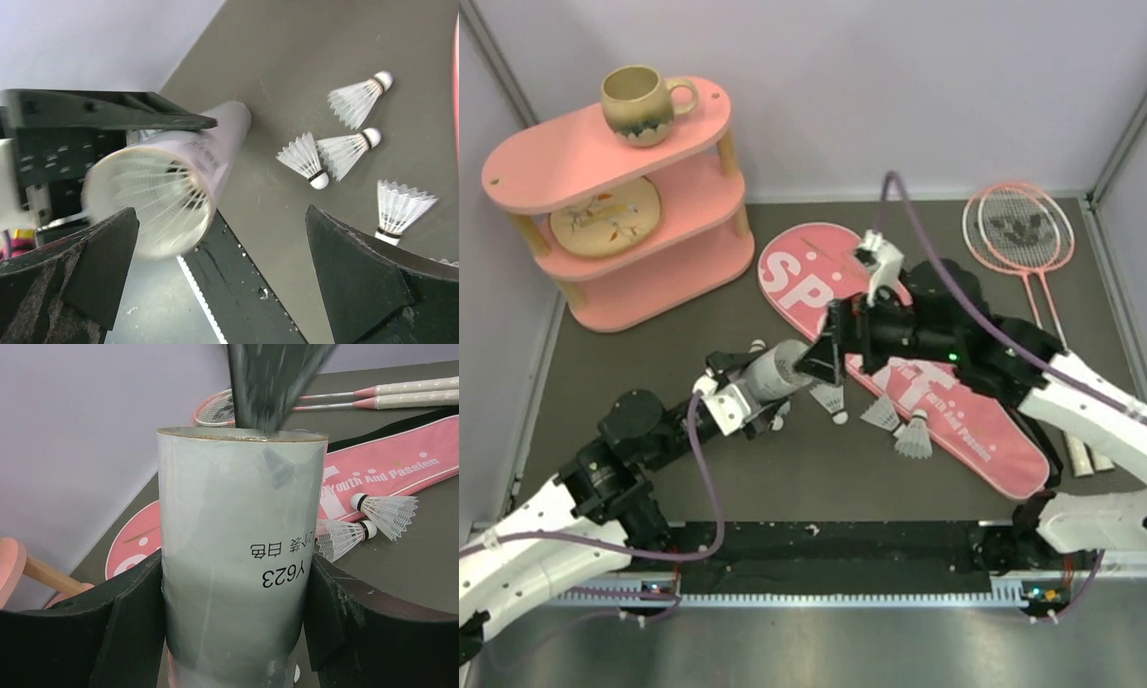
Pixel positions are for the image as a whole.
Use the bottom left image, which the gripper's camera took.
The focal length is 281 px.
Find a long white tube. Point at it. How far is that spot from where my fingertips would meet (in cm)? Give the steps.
Where the fingertips would meet: pixel (234, 552), depth ≈ 14.9 cm
Long white tube: pixel (233, 545), depth ≈ 8.2 cm
Forward = object depth - fingertip depth = 8.2 - 14.9 = -6.7 cm
Right of the fingertips ≈ -0.1 cm
Down from the fingertips ≈ -1.1 cm
Total distance = √(forward² + right² + down²) = √((-6.7)² + (-0.1)² + (-1.1)²) = 6.8 cm
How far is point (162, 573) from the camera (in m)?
0.118
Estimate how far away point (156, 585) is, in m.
0.112
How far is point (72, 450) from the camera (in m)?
0.621
